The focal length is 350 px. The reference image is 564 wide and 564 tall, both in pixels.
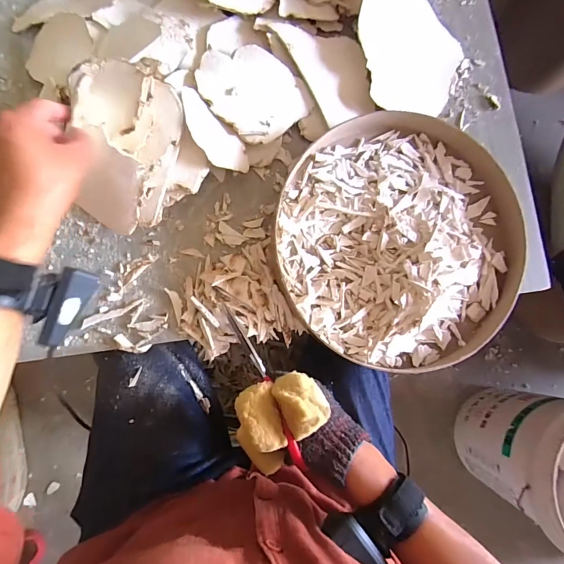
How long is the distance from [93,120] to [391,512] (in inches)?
18.46

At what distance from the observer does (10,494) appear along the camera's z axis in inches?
30.98

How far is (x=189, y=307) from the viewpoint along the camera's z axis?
0.421 m

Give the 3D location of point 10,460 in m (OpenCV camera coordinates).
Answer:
(-0.621, 0.408, 0.801)

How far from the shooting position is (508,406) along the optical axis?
31.21 inches

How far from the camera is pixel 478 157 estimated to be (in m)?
0.449

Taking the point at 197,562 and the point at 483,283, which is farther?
the point at 483,283

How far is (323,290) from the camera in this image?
1.372ft

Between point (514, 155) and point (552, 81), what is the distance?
824 mm

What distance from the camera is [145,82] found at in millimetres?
373

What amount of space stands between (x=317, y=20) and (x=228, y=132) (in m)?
0.203

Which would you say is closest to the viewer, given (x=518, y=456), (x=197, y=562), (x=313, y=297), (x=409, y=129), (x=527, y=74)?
(x=197, y=562)

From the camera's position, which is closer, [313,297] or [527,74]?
[313,297]

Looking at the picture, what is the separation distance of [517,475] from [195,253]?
73.3 centimetres

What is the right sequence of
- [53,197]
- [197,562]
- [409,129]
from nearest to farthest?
1. [197,562]
2. [53,197]
3. [409,129]

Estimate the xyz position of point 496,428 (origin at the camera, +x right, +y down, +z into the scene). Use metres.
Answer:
(0.469, 0.321, 0.777)

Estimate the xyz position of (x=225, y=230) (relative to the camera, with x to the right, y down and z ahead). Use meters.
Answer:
(-0.070, -0.064, 0.438)

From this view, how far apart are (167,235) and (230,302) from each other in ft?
0.387

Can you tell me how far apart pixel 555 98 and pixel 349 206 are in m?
1.048

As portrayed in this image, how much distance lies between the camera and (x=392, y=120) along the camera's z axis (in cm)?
43.9

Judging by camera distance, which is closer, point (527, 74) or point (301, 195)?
point (301, 195)

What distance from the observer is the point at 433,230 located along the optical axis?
16.51 inches

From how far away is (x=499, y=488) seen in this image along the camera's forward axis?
761mm
